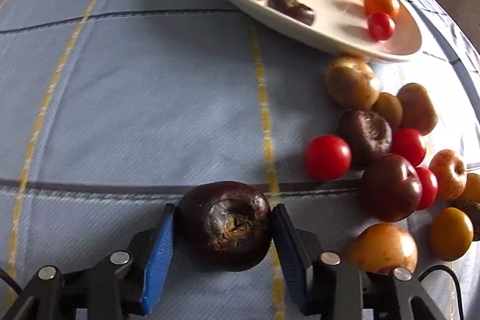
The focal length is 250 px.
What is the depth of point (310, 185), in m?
0.142
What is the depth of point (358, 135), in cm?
14.1
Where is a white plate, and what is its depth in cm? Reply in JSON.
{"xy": [340, 30], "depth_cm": 20.5}
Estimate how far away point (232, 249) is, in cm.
10.2
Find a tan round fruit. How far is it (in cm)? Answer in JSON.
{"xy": [385, 247], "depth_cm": 9.9}
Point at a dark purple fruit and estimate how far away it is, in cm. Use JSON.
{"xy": [222, 219], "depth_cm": 10.6}
